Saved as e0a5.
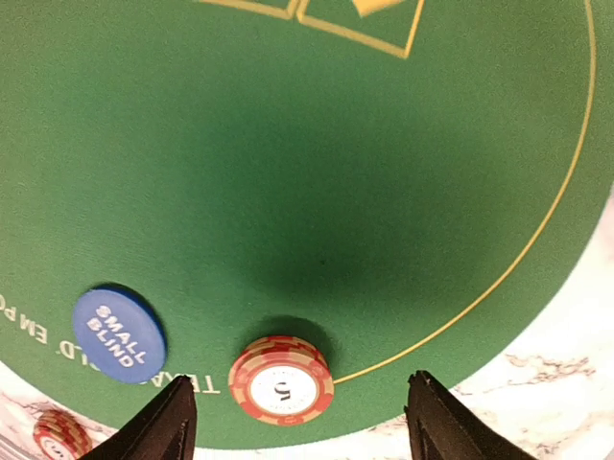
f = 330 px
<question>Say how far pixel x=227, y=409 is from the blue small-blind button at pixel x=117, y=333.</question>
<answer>6.2 cm</answer>
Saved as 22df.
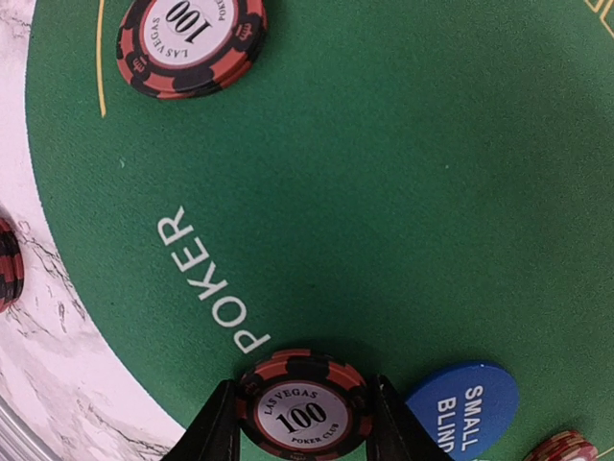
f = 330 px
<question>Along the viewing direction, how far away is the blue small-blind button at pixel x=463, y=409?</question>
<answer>8.9 cm</answer>
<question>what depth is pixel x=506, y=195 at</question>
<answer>8.2 cm</answer>
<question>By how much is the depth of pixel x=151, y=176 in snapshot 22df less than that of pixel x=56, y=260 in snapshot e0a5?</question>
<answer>3.5 cm</answer>
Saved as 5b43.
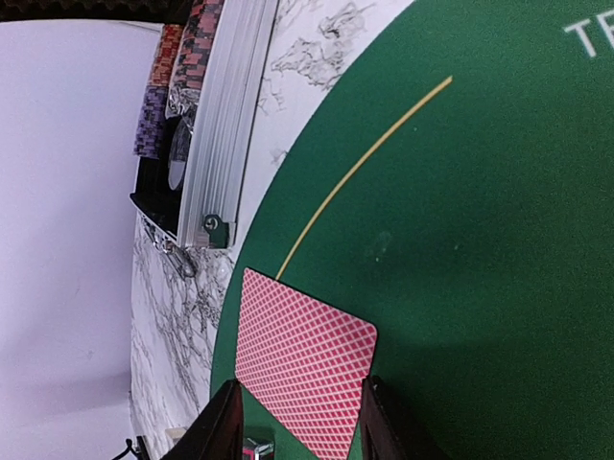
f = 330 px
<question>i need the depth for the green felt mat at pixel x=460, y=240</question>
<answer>7.7 cm</answer>
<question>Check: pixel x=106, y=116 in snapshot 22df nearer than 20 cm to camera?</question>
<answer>Yes</answer>
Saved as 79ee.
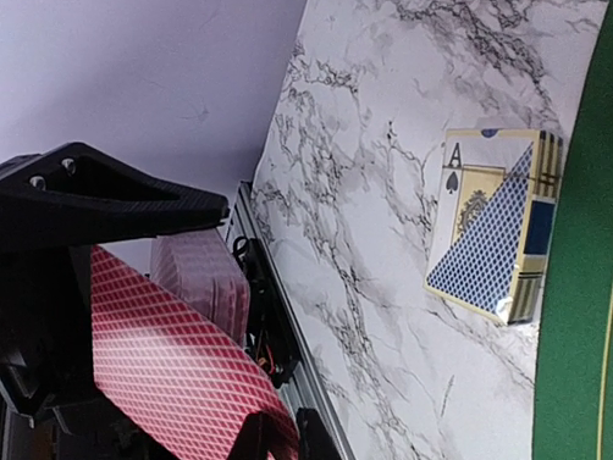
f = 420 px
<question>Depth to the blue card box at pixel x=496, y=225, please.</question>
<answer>18.7 cm</answer>
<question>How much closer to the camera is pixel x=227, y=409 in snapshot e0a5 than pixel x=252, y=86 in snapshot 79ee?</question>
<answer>41.4 cm</answer>
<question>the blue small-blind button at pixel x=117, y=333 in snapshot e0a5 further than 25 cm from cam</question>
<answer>No</answer>
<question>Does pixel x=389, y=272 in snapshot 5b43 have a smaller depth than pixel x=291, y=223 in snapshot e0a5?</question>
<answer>Yes</answer>
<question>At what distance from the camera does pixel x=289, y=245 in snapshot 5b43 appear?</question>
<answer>13.8 cm</answer>
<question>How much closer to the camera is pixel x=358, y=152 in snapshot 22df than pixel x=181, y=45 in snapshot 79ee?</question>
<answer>40.0 cm</answer>
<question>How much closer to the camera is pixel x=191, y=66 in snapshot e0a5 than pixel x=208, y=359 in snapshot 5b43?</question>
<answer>10.2 cm</answer>
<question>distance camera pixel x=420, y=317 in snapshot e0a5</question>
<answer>12.8 cm</answer>
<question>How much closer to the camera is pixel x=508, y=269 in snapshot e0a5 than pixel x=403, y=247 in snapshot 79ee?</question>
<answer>15.8 cm</answer>
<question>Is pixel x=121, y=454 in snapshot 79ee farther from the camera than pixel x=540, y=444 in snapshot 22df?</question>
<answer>Yes</answer>
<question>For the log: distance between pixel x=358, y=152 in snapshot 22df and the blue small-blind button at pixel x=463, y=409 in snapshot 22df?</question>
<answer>8.9 cm</answer>
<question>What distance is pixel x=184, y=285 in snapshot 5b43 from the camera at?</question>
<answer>25.8 cm</answer>
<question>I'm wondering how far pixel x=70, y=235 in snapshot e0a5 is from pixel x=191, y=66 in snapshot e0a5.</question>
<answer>8.7 cm</answer>
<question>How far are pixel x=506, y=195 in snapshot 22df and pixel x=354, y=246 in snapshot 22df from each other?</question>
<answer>4.7 cm</answer>
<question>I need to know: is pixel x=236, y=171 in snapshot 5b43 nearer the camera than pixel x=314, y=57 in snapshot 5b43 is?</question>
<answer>No</answer>
